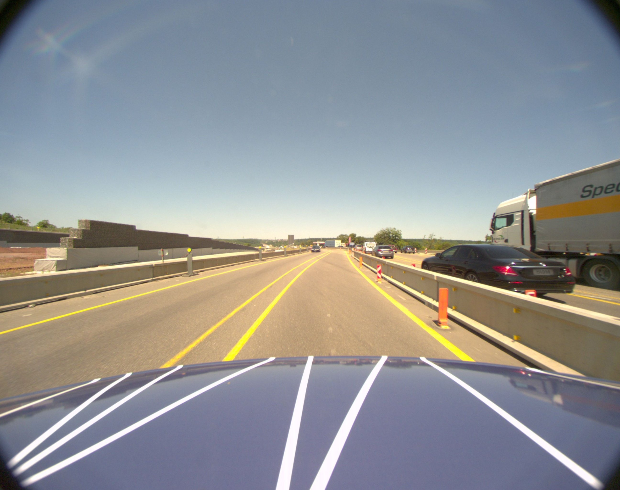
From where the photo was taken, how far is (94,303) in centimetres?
668

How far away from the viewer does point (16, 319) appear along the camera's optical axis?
529cm

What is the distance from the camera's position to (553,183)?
836 centimetres

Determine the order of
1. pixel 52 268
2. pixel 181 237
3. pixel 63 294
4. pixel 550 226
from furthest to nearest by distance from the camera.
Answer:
pixel 181 237 → pixel 52 268 → pixel 550 226 → pixel 63 294

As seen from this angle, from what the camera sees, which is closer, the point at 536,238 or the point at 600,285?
the point at 600,285

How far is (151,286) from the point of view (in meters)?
9.35

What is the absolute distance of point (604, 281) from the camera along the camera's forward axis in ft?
22.7

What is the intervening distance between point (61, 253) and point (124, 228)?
8.89 meters

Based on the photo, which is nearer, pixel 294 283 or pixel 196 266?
pixel 294 283

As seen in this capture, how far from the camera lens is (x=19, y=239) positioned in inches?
2096

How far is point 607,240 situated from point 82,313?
596 inches

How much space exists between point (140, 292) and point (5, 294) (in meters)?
3.02

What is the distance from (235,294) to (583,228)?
39.4 feet

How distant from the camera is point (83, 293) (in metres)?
7.07

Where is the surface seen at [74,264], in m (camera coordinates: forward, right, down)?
(21.16, -23.01, 1.69)

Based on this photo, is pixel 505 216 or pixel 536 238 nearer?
pixel 536 238

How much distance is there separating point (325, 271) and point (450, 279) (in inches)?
263

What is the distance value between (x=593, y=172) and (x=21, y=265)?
147 ft

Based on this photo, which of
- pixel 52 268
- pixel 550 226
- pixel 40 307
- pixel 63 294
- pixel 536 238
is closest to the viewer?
pixel 40 307

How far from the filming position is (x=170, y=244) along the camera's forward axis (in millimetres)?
41643

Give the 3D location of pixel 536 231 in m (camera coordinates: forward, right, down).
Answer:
(9.24, 9.56, -0.69)

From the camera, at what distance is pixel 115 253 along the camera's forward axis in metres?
26.6

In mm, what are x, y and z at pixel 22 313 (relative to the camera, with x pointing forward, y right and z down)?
(5718, -7576, 1733)
